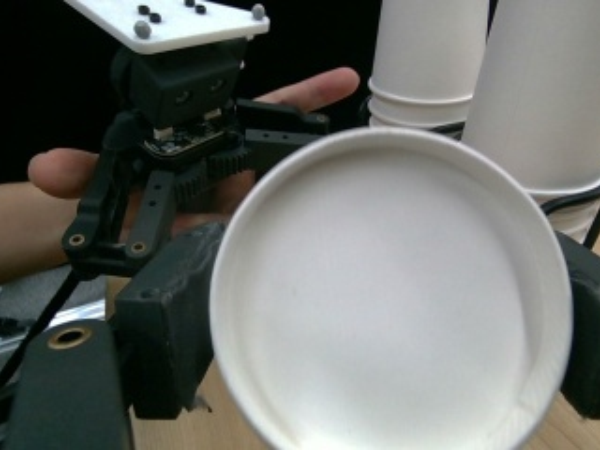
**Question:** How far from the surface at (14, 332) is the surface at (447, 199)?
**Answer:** 58 inches

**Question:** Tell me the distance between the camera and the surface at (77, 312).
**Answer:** 53 inches

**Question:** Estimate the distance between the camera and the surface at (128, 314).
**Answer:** 3 inches

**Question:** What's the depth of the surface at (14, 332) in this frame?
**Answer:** 49 inches

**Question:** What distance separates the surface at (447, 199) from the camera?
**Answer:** 3 inches

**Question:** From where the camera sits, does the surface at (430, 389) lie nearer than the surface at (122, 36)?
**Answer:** yes

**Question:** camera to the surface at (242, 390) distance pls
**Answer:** 3 inches

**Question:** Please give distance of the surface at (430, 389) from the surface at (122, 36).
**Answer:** 6 inches

